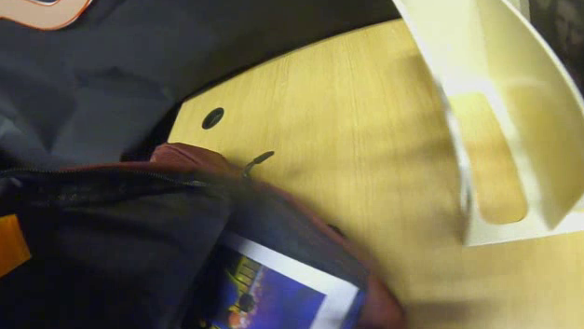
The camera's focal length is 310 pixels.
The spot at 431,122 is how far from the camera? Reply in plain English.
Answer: From the lens, the spot at 431,122 is about 319 mm away.
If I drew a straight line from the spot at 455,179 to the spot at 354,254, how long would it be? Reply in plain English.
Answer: distance from the spot at 455,179 to the spot at 354,254 is roughly 137 mm
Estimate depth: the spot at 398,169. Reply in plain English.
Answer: The camera depth at the spot at 398,169 is 308 mm.
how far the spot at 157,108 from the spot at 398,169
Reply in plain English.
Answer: From the spot at 157,108 to the spot at 398,169 it is 585 mm.
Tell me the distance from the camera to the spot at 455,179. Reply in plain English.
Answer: Relative to the camera, the spot at 455,179 sits at a depth of 267 mm.
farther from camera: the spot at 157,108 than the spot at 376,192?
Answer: Yes.
